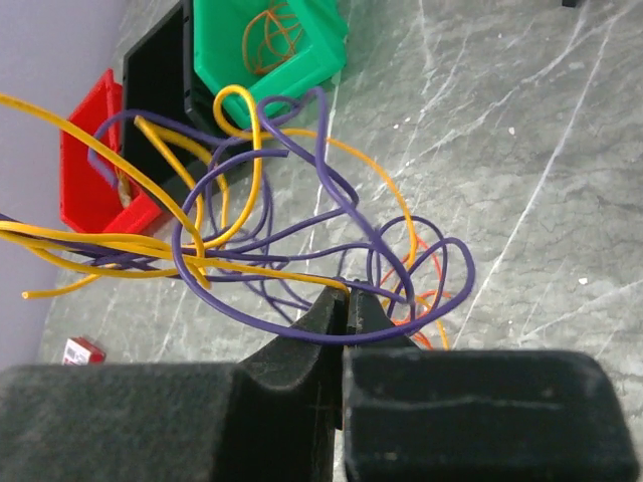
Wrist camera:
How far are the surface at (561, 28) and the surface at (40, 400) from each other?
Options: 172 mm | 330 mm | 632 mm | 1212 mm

330 mm

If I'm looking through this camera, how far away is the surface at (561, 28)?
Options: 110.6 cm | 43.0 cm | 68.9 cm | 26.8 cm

26.8 cm

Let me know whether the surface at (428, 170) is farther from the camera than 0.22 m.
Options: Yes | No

Yes

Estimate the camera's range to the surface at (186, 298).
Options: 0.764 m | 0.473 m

0.473 m

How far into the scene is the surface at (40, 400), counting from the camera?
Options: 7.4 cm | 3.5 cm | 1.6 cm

3.5 cm

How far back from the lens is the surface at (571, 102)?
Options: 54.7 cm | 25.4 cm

25.4 cm

